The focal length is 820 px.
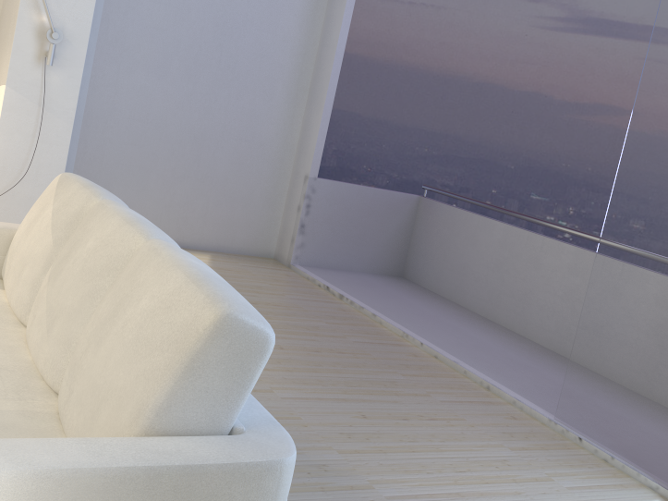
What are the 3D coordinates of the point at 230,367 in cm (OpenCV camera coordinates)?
(-22, 24, 173)

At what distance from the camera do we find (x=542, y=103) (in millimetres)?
9235

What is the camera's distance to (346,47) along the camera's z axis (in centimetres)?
1003

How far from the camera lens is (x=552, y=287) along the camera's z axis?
5758mm

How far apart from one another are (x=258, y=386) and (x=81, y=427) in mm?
1921

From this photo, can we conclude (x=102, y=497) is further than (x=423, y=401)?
No

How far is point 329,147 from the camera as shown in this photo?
402 inches

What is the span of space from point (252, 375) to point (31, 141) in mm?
2833

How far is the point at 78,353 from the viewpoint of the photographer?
6.95ft

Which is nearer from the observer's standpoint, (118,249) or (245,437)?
(245,437)

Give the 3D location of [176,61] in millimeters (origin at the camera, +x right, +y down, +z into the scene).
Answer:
(-1211, -1457, 6263)

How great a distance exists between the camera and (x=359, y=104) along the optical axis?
32.9 feet

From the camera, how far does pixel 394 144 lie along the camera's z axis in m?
9.90

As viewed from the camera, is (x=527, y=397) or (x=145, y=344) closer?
(x=145, y=344)

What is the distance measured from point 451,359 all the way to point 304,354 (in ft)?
3.16

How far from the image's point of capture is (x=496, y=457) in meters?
3.58

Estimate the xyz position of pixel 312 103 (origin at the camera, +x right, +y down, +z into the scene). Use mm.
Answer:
(-176, -1224, 6755)

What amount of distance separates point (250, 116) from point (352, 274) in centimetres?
156

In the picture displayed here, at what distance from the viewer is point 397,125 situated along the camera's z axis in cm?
986

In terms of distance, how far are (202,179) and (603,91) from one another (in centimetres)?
486

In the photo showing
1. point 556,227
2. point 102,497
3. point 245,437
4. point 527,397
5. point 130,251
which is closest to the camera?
point 102,497

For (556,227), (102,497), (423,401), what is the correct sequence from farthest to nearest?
(556,227)
(423,401)
(102,497)

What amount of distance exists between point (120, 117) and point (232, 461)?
4956 millimetres
